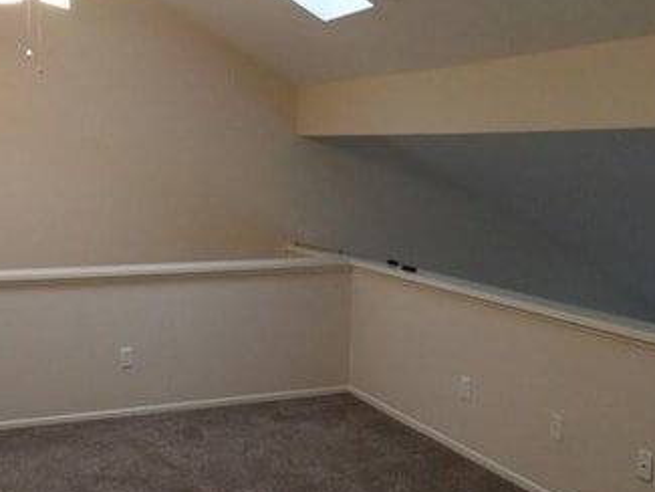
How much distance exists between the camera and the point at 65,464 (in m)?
3.75

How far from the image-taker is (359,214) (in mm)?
6468

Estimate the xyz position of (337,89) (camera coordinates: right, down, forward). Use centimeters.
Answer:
(6, -114, 562)

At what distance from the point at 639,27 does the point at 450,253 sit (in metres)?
3.69

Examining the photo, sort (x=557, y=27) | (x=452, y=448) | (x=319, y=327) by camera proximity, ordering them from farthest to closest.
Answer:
(x=319, y=327), (x=452, y=448), (x=557, y=27)

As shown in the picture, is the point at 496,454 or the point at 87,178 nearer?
the point at 496,454

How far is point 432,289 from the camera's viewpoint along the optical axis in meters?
4.39

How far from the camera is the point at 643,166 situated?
4866mm

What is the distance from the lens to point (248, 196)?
19.9 ft

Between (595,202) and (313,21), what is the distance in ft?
7.92

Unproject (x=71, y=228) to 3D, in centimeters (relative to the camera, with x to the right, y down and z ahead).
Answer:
(-188, -13, 544)

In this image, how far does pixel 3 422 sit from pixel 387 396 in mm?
2278

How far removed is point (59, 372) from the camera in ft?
13.9

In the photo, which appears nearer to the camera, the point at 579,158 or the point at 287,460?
the point at 287,460

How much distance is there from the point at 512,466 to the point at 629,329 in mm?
994

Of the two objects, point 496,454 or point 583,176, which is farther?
point 583,176

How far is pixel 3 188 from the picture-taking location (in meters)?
5.18

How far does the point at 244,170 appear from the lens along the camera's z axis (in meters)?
6.02

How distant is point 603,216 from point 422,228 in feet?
4.84

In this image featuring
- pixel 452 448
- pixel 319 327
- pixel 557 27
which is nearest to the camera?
pixel 557 27

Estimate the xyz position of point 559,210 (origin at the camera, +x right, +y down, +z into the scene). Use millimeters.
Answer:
(1717, -267, 6047)

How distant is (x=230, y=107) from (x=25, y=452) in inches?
121

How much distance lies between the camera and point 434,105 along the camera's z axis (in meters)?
4.61
